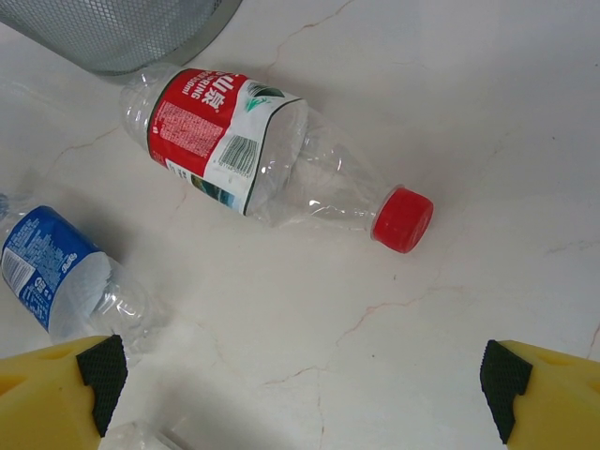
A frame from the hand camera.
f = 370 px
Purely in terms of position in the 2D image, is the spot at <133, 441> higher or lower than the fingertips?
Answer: lower
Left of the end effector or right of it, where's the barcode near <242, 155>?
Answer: left
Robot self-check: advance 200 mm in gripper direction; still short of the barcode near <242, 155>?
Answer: no
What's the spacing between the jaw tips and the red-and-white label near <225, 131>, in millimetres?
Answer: 174 mm
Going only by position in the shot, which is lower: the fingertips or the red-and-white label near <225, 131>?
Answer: the fingertips
